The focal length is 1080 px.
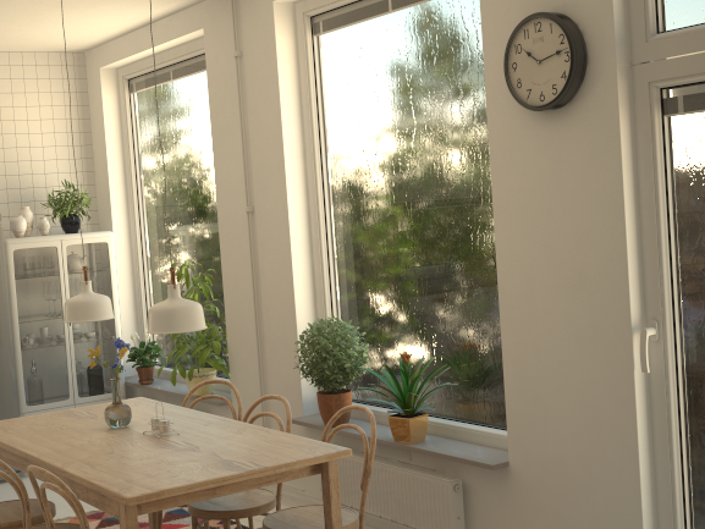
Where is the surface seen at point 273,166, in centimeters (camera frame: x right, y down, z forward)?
(-43, -53, 586)

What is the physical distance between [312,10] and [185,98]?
157 centimetres

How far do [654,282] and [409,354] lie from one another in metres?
1.36

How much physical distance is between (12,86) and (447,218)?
153 inches

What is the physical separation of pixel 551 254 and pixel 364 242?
145 centimetres

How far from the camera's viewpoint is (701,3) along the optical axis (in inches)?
149

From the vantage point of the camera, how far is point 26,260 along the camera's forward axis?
7066 mm

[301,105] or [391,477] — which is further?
[301,105]

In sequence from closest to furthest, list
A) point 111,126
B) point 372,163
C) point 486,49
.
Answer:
point 486,49, point 372,163, point 111,126

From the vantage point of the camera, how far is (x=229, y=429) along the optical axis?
4.45 metres

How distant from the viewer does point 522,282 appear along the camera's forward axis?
174 inches

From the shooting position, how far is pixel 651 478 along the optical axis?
13.4ft

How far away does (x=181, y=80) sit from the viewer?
22.9 feet

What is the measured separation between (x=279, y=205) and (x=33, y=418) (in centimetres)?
174

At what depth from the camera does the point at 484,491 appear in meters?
4.73

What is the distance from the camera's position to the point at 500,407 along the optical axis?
4.85 metres

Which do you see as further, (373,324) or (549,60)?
(373,324)

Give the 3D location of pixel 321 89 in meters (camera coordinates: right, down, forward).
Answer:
(-0.16, -0.92, 5.73)

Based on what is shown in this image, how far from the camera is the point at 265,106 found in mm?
5864

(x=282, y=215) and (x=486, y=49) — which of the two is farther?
(x=282, y=215)

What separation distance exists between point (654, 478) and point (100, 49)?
5062 millimetres

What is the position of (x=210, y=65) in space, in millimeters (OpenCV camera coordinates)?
(-831, -1168, 6308)

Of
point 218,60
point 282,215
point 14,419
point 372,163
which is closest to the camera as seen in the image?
point 14,419
